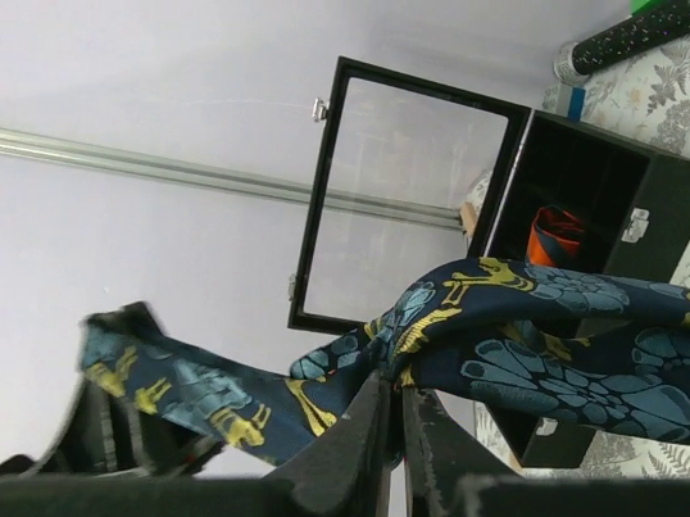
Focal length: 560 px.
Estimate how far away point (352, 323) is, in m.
0.812
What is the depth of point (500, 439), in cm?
80.9
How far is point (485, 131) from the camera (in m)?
0.719
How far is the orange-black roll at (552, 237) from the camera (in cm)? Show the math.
True span ~ 5.6 cm
Opposite edges: (530, 231), (580, 246)
Apparent span = sqrt((580 - 530)**2 + (246 - 231)**2) = 52 px
Distance = focal length * true span / apparent span = 560 * 5.6 / 52 = 60.3 cm
